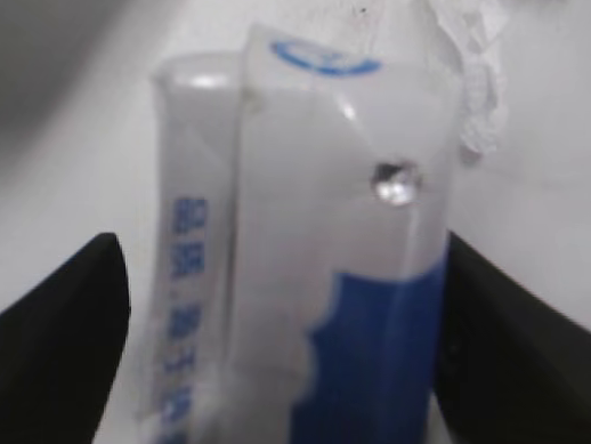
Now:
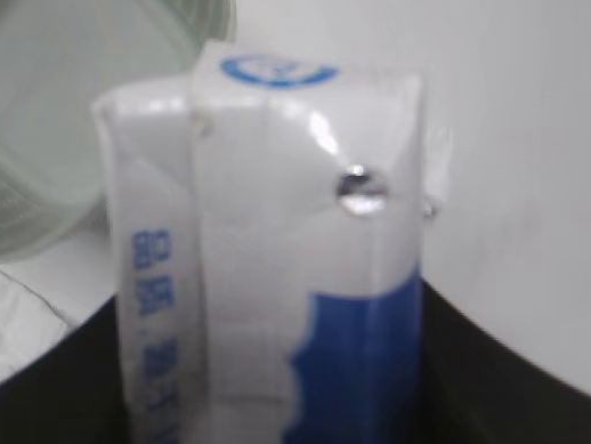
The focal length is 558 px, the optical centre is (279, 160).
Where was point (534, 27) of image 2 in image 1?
out of view
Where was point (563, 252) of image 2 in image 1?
out of view
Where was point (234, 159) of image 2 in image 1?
moved
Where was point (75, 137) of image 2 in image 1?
out of view
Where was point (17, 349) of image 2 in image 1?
out of view
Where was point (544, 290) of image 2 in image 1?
out of view
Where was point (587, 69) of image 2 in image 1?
out of view
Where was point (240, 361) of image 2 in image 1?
moved
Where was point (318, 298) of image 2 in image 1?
moved
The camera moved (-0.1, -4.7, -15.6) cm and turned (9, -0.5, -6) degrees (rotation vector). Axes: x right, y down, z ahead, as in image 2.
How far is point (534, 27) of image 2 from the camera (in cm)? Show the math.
Same point in image 1: out of view, so can't triangulate
Estimated depth: about 33.0 cm
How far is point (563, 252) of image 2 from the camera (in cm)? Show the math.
Same point in image 1: out of view, so can't triangulate
Estimated depth: about 32.3 cm
